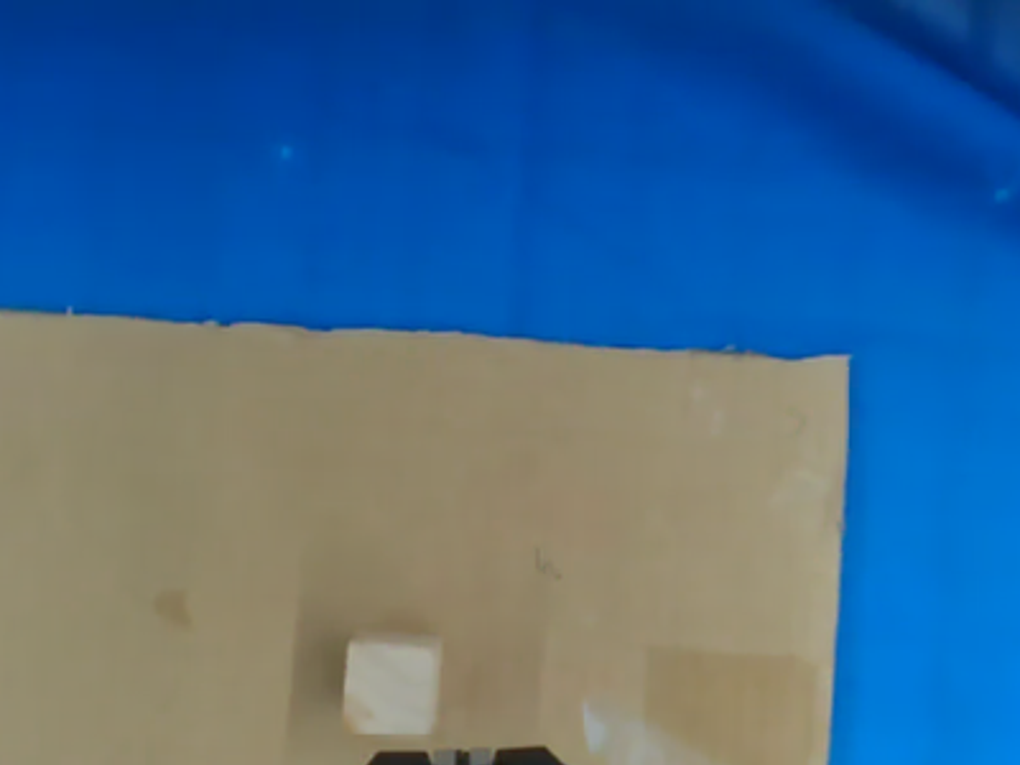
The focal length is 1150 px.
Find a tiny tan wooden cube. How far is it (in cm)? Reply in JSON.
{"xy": [391, 684], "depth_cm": 39.0}
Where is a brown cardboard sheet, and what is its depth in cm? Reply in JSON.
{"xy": [49, 526], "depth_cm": 42.8}
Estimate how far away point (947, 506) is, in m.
0.42
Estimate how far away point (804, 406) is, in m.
0.42
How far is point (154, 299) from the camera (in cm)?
43.2
